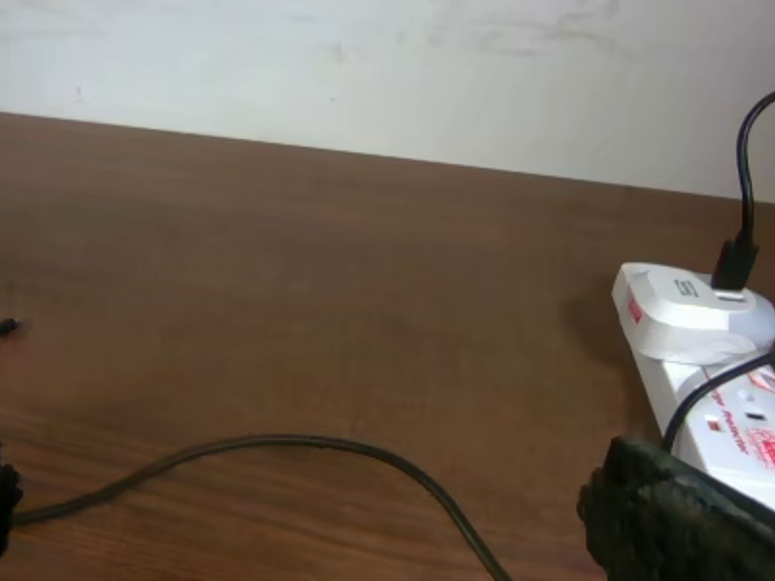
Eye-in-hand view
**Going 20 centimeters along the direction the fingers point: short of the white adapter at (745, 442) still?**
Nope.

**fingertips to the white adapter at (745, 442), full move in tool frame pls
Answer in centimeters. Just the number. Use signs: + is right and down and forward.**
+20.2, +13.6, +15.0

